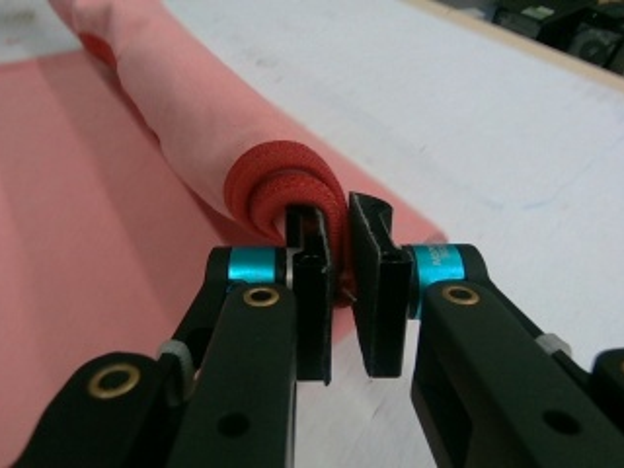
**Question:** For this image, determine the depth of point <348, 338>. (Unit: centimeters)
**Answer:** 17.8 centimeters.

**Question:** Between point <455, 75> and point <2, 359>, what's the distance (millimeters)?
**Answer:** 349 millimeters.

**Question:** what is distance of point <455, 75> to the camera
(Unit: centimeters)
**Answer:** 34.5 centimeters.

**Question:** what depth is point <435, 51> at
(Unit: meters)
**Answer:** 0.374 meters.

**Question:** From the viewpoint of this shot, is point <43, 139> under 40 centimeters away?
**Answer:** Yes.

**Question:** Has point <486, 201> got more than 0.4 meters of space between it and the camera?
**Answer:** No.

